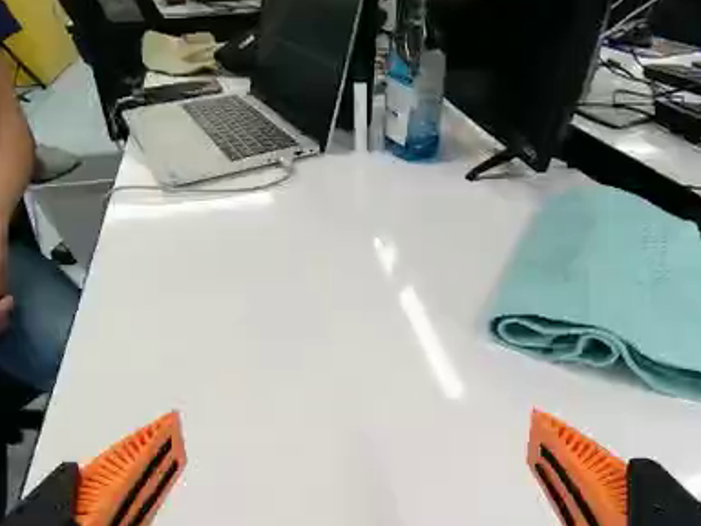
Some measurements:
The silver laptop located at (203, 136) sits 68.3 cm from the camera.
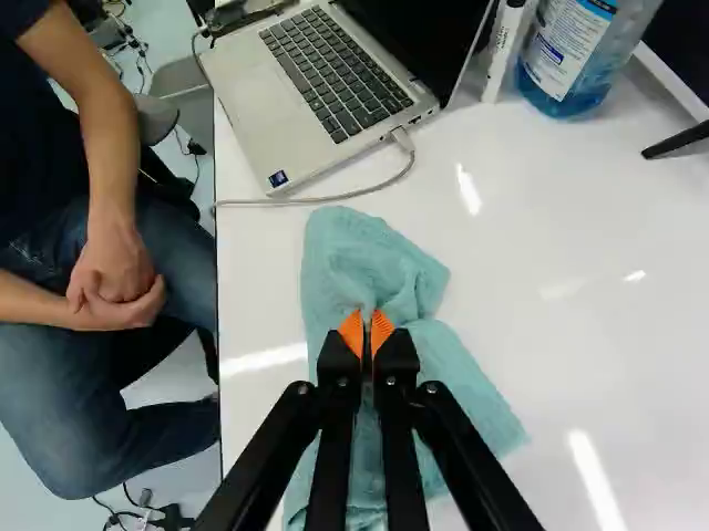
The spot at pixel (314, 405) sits 12.1 cm from the camera.
